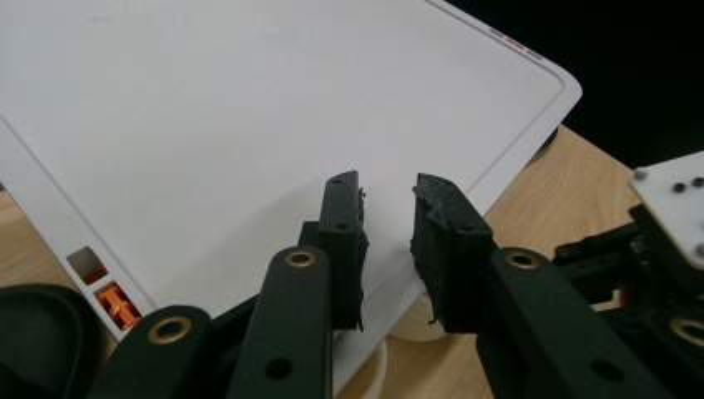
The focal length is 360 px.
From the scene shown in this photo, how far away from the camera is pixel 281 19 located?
0.175 meters

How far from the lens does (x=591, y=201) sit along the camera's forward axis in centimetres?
41.2

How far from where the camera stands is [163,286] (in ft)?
0.259

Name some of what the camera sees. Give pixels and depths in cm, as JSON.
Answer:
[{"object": "orange latch", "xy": [117, 303], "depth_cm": 7.6}, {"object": "lid", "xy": [251, 100], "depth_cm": 12.8}]

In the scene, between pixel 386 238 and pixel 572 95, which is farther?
pixel 572 95

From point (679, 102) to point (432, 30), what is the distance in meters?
0.626

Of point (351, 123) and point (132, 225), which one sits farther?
point (351, 123)

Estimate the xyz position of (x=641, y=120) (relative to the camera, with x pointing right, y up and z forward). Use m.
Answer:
(0.517, 0.141, 0.639)

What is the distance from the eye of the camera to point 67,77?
113mm

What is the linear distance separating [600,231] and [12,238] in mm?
523

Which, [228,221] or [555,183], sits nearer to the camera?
[228,221]

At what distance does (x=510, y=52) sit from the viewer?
205 mm

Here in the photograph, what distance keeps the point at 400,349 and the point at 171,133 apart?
0.724 ft

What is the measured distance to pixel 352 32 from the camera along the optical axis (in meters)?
0.182

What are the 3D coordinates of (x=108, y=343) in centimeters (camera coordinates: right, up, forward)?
(-15.3, -9.0, 22.4)

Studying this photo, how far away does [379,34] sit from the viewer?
187 millimetres

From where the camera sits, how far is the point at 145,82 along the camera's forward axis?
0.121 meters

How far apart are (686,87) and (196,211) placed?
77.1 centimetres
